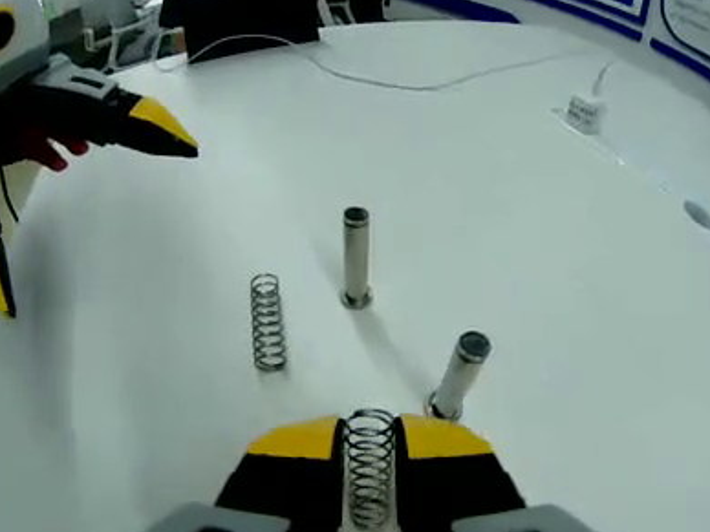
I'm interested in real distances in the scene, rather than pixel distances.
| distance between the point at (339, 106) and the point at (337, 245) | 20.8 cm |
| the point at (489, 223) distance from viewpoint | 25.0 cm |
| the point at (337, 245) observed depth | 23.5 cm |
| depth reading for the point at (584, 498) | 12.6 cm |
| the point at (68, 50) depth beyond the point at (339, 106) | 211.2 cm |
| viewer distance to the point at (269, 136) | 33.1 cm |
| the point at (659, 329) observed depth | 18.3 cm |
